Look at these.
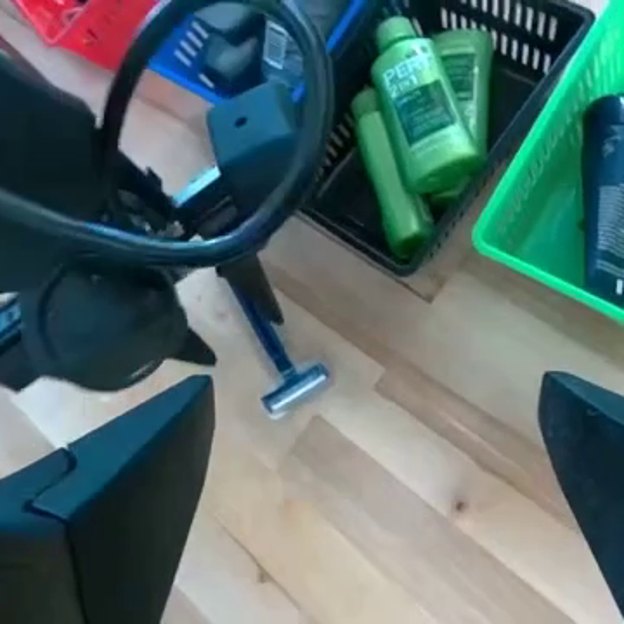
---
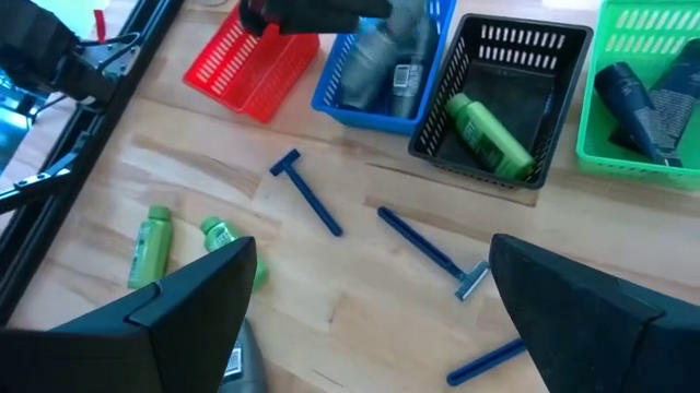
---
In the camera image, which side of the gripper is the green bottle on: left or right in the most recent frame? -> right
